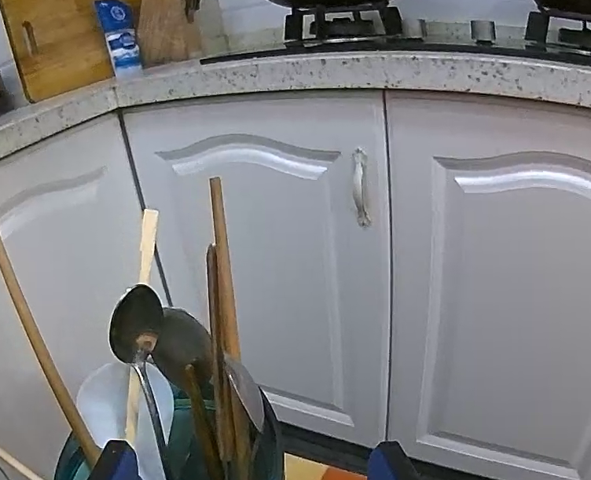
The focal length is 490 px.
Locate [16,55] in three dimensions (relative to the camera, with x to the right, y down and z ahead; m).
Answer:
(-0.547, -0.407, 0.827)

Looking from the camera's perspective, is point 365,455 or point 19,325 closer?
point 19,325

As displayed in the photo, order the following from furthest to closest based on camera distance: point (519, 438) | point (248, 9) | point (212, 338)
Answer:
point (248, 9)
point (519, 438)
point (212, 338)

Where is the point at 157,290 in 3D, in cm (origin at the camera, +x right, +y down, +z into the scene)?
(-26.5, 9.4, 90.5)

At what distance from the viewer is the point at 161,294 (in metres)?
0.92

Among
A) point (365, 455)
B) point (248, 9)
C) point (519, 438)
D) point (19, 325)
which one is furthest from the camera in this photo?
point (248, 9)

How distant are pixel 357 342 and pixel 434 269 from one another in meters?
0.20

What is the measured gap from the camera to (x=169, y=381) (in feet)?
0.82

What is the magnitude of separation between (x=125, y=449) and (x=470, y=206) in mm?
558

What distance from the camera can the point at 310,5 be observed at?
2.594ft

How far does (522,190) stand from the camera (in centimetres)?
54.8

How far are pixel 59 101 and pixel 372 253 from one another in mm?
537

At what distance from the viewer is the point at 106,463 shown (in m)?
0.10

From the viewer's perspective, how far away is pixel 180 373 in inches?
9.64

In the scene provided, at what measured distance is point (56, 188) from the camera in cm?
67.4

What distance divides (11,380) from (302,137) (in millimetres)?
550

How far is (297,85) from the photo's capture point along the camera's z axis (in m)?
0.60

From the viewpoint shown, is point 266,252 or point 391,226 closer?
point 391,226

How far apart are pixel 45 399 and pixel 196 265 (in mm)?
354

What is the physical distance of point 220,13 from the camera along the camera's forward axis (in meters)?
1.19

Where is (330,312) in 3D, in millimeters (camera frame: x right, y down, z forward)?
(56, 115, 770)

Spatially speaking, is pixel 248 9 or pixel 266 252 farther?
pixel 248 9

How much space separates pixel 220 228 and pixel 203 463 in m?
0.13
